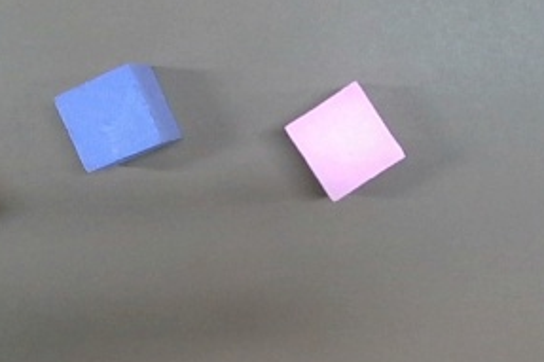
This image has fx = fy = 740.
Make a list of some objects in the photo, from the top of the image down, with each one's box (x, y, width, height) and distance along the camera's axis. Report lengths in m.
1. blue cube: [55, 64, 127, 108], 0.504 m
2. pink cube: [286, 81, 120, 120], 0.504 m

